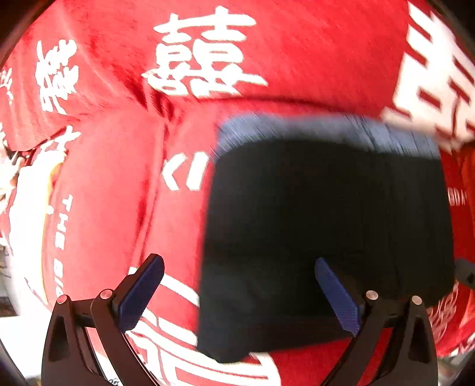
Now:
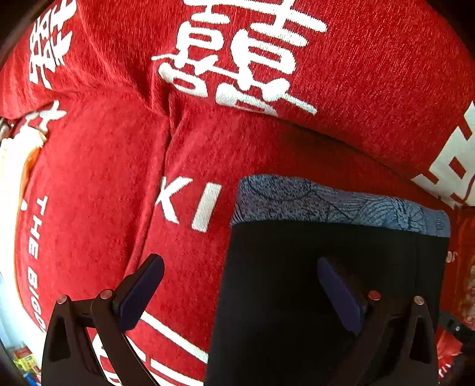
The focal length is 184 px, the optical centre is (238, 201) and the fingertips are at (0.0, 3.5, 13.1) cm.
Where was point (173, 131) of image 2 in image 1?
[169, 126]
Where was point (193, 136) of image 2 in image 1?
[184, 125]
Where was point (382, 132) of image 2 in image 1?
[325, 78]
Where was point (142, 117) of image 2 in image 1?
[143, 121]
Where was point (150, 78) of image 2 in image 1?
[144, 90]
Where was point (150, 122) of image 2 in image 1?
[150, 123]
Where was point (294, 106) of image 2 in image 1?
[249, 84]
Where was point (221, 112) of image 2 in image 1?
[201, 104]
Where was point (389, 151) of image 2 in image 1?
[340, 94]
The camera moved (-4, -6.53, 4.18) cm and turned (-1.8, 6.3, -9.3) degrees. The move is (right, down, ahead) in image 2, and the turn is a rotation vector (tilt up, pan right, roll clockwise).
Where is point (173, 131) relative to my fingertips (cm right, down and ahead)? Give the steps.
In image 1: (169, 126)
Lens distortion: too large to triangulate
Estimated depth ≈ 23.3 cm
Right of the camera ≈ -9.0 cm
Down from the camera ≈ -9.7 cm
Offset = (right, down, depth) − fingertips = (-9.0, -9.7, 23.3) − (0.0, 3.5, 13.1) = (-9.0, -13.2, 10.2) cm
Between the fingers? no
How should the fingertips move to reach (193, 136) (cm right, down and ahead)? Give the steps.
In image 1: (184, 125)
Lens distortion: too large to triangulate
Estimated depth ≈ 22.8 cm
Right of the camera ≈ -5.9 cm
Down from the camera ≈ -8.6 cm
Offset = (right, down, depth) − fingertips = (-5.9, -8.6, 22.8) − (0.0, 3.5, 13.1) = (-5.9, -12.1, 9.7) cm
Between the fingers? no
